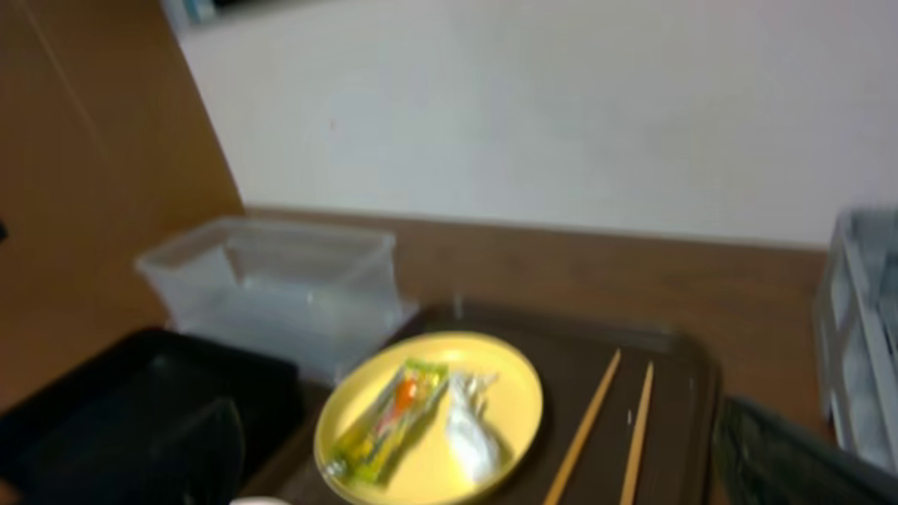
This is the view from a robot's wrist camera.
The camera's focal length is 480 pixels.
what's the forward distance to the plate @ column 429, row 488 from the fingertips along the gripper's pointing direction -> Around 17.3 cm forward.
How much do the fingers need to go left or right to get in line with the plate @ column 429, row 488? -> From here, 2.9 cm left.
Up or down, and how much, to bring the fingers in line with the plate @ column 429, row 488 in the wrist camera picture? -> Move 21.8 cm down.
